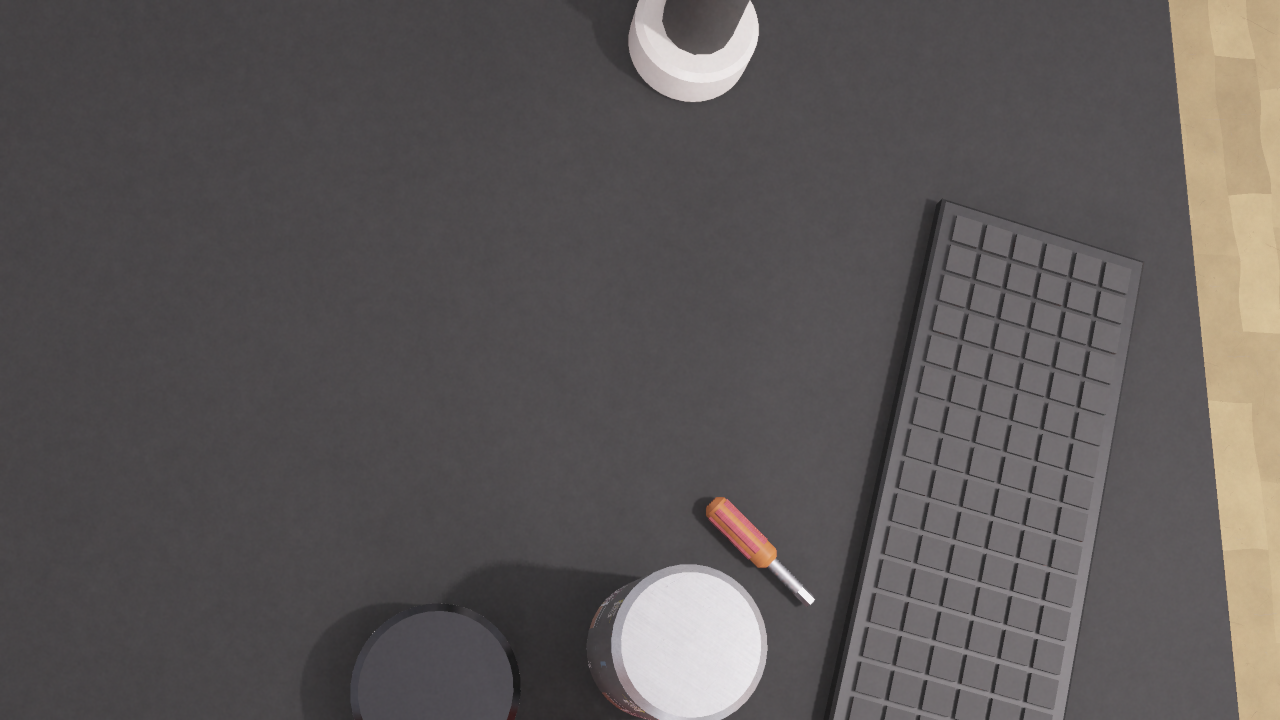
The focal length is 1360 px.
Input: Tell me the distance between the camera and the screwdriver near x=753, y=544. Use centimetres.
Output: Approx. 74.1 cm.
Input: How far are the surface at x=902, y=607 and the screwdriver near x=753, y=544 from each other (centimetres)?
Output: Approx. 9.0 cm.
Input: please estimate depth for the can near x=678, y=645
Use centimetres.
Output: Approx. 62.8 cm.
Input: What distance is there between the can near x=678, y=645 and the keyboard near x=989, y=478 (centimetres)?
Output: Approx. 23.7 cm.
Input: The surface at x=496, y=483 from the surface at x=1085, y=264, distance (centimetres)?
Output: Approx. 37.0 cm.
Input: From the camera, how far is the surface at x=716, y=30 (centimetres)?
Output: Approx. 75.1 cm.
Input: Estimate how far from the lens the keyboard near x=989, y=478 is. Use centimetres.
Output: Approx. 76.8 cm.
Input: How far off is the surface at x=619, y=177 from whoever took this picture (centimetres)?
Output: Approx. 79.3 cm.
